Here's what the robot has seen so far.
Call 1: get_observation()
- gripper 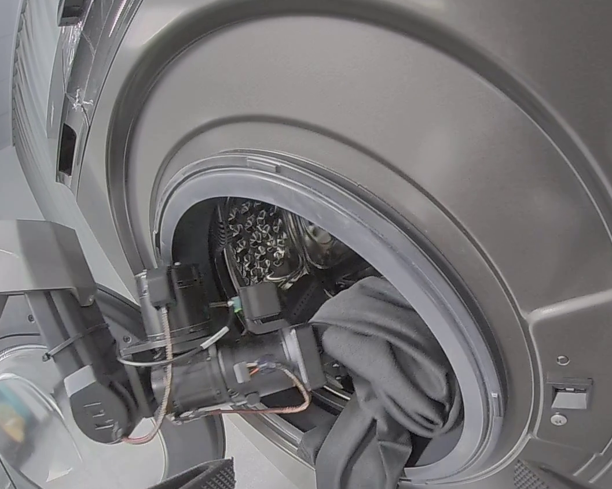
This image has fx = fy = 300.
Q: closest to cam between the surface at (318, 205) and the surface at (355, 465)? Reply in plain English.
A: The surface at (318, 205), it seems.
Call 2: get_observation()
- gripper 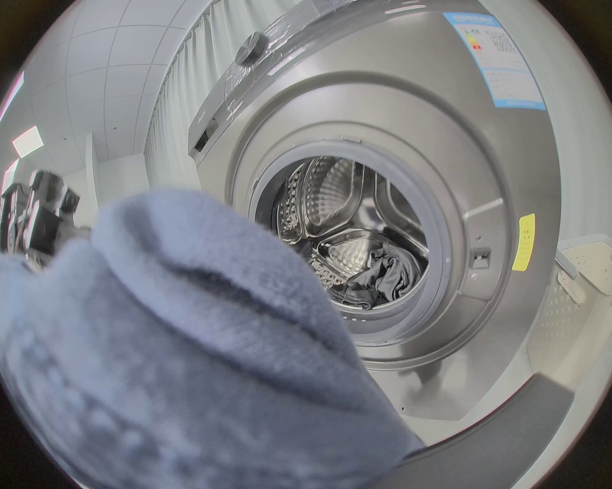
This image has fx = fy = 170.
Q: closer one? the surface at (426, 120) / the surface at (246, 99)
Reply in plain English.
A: The surface at (426, 120) is in front.
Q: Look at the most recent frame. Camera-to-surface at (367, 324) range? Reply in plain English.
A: Close to 0.273 metres.
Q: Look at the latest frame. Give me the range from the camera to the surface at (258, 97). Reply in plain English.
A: It's 0.175 metres away.
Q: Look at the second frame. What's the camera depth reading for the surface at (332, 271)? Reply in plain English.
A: That's 0.570 metres.
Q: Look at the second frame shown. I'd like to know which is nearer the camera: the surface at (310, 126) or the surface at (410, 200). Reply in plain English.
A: The surface at (410, 200), I think.
